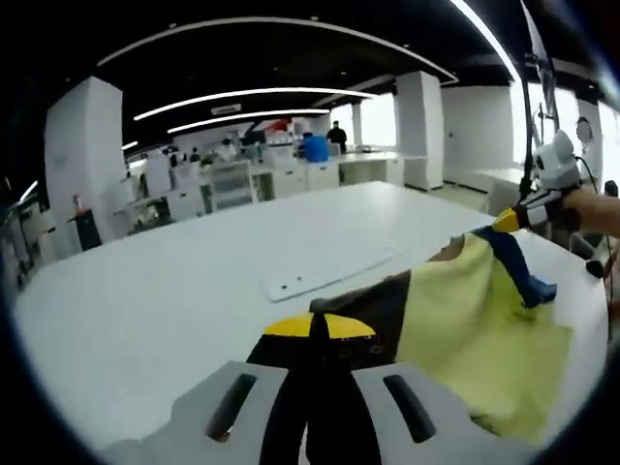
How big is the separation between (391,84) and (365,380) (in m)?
5.544

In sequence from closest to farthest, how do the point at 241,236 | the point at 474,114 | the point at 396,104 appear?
the point at 241,236 → the point at 474,114 → the point at 396,104

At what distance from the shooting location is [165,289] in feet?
1.066

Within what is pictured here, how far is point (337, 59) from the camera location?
290.3 centimetres

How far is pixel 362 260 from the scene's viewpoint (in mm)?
389

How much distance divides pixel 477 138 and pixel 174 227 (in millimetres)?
4875

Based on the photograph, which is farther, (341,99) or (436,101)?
(341,99)

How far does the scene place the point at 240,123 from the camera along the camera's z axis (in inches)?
213.92

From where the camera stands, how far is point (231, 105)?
15.624ft

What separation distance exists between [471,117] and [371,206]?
172.92 inches

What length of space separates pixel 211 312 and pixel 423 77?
451.1cm

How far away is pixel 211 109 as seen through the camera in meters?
4.586

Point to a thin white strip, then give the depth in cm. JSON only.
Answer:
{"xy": [329, 274], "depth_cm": 35.6}

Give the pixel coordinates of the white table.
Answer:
(145, 291)

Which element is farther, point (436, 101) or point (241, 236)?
point (436, 101)

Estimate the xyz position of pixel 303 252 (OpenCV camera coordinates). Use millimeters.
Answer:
(-32, 50, 438)

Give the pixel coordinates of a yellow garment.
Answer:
[475,310]

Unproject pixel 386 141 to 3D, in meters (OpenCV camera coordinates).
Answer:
(1.719, -2.223, 4.732)

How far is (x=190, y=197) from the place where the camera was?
1.787m

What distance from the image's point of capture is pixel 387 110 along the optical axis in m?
4.392
